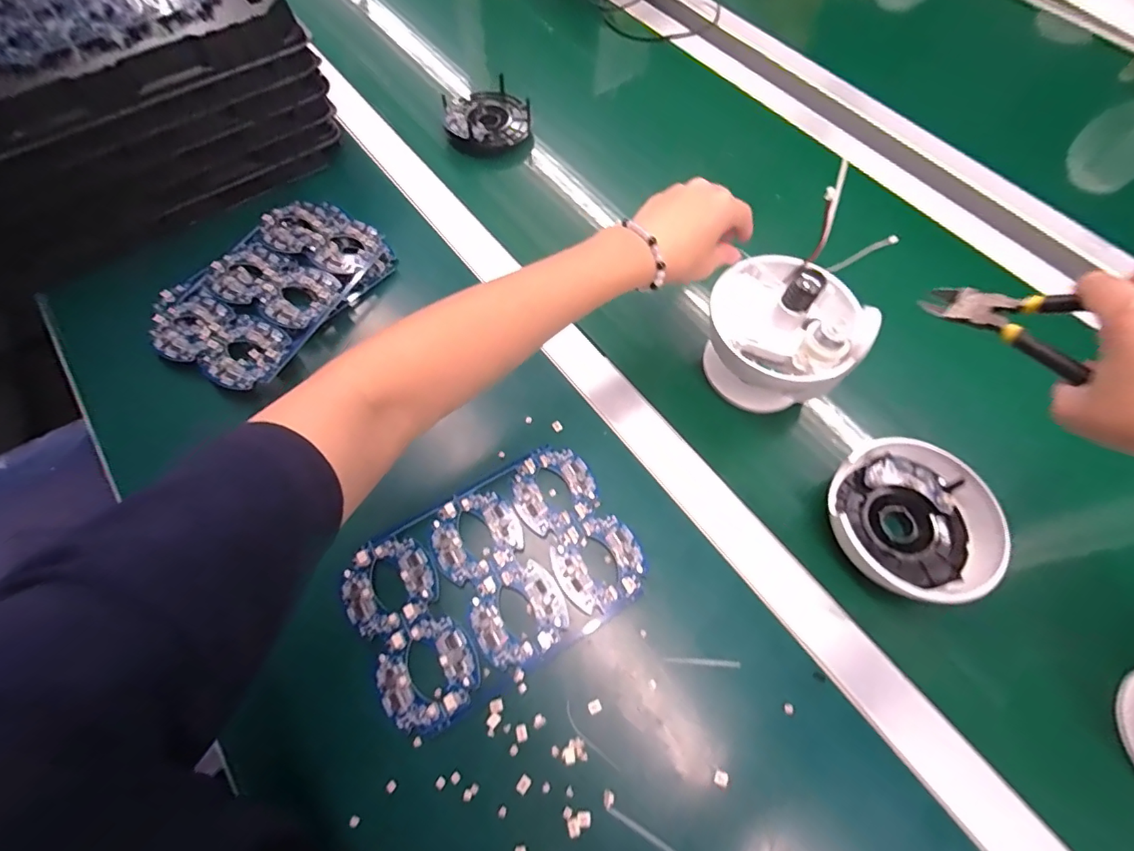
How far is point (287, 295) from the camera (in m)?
0.446
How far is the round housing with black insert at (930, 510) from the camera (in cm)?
37.0
